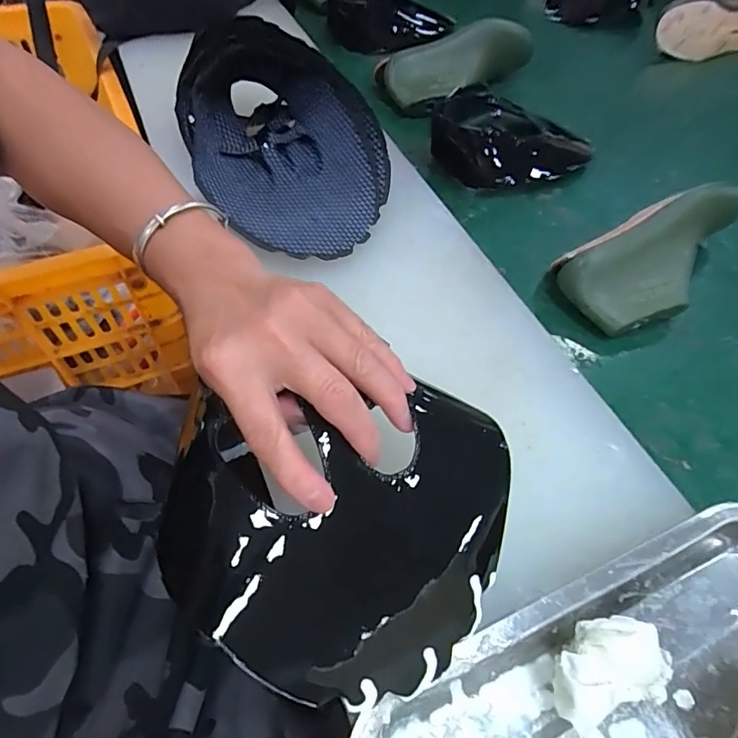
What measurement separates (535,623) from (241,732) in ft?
0.720

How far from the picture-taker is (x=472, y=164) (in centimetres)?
57.9

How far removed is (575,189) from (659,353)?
22.3 centimetres

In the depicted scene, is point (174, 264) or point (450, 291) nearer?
point (174, 264)

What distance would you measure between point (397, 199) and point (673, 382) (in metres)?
0.295

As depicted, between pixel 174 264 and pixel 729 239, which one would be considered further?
pixel 729 239

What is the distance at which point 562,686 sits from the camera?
233 millimetres

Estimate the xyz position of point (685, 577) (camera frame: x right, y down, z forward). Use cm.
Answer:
(18.4, 12.1, 28.5)

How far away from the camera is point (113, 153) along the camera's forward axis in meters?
0.285

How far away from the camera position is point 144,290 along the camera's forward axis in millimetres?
516

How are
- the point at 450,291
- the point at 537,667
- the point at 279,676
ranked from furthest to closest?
the point at 450,291 → the point at 537,667 → the point at 279,676

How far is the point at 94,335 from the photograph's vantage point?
0.541 m

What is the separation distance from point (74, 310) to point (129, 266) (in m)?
0.083

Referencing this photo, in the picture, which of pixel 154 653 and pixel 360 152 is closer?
pixel 154 653

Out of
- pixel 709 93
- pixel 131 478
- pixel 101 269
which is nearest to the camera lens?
pixel 131 478

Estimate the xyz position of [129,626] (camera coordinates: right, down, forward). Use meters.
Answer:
(-0.154, 0.166, 0.317)

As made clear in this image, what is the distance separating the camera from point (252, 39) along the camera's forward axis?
1.513 feet

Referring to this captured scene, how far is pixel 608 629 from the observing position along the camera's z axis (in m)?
0.237

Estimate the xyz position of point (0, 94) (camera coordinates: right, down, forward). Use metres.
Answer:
(-0.209, -0.156, 0.278)

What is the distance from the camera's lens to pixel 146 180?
0.286 metres

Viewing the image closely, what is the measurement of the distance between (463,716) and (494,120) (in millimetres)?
544

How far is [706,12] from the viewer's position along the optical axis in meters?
0.657

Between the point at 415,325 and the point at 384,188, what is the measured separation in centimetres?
15.5
